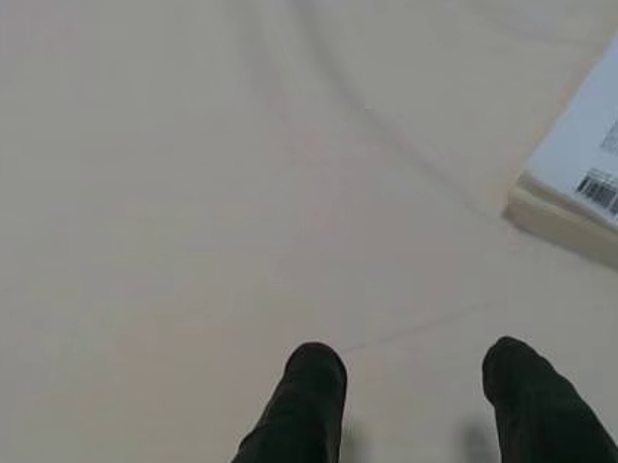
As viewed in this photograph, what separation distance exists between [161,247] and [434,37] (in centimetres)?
14.6

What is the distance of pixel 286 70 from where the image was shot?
0.884ft

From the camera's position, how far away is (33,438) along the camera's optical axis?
18.0cm

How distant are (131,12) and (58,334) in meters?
0.187

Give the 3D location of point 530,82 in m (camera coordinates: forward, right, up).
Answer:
(0.234, 0.087, 0.058)

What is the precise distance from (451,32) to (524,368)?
0.210 metres

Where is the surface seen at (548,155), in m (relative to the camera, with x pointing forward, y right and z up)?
(0.201, 0.082, 0.026)

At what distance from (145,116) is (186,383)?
13.0cm

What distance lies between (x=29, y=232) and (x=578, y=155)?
0.647ft

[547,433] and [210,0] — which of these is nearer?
[547,433]

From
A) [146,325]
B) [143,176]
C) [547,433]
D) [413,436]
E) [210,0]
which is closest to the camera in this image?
[547,433]

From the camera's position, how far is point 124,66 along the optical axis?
293 mm

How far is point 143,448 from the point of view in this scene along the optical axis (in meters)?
0.171

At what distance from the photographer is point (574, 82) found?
22.9cm

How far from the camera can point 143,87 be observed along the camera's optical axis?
28.0cm

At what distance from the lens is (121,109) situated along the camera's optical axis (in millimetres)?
273

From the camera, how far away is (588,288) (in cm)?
17.5

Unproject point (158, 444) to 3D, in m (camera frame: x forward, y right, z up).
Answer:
(0.170, -0.042, -0.059)

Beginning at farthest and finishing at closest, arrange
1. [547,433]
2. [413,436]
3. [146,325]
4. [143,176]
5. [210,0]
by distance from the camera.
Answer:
[210,0] → [143,176] → [146,325] → [413,436] → [547,433]

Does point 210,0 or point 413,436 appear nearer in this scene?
point 413,436

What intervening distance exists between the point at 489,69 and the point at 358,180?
7.7cm

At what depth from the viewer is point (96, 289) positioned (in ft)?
0.692

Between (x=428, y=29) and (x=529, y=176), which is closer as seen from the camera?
(x=529, y=176)
